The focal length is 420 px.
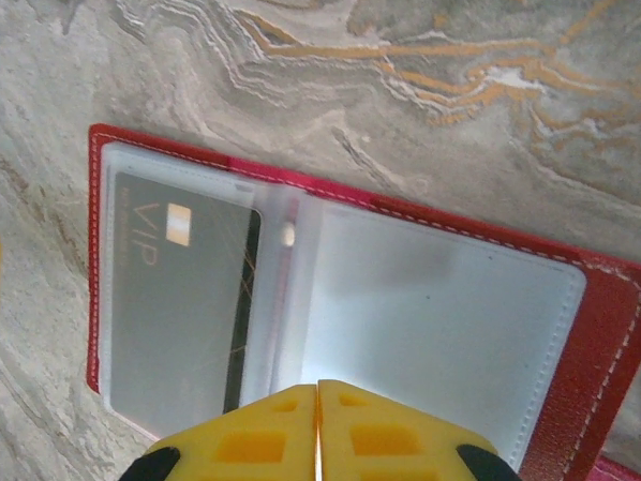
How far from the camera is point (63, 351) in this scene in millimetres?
182

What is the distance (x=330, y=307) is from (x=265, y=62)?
0.217ft

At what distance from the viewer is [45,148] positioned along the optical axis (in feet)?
0.53

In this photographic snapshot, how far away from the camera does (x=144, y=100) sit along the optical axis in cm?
13.2

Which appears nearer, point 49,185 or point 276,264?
point 276,264

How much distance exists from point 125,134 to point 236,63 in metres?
0.05

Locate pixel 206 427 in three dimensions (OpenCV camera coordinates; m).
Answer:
(-0.019, 0.032, 0.070)

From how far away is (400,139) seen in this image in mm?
95

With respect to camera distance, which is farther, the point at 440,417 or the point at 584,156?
the point at 440,417

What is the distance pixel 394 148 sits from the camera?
0.316 ft

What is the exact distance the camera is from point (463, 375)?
0.10 meters

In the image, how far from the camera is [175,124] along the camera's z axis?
0.13 metres

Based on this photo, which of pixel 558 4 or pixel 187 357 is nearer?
pixel 558 4

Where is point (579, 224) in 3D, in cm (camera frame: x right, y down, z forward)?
(5.0, -0.3, 8.1)

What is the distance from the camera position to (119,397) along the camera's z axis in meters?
0.16

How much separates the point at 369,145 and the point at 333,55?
2.3cm

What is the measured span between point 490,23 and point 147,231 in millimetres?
114

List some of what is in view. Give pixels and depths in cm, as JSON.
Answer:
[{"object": "card holder", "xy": [608, 350], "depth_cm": 8.2}]
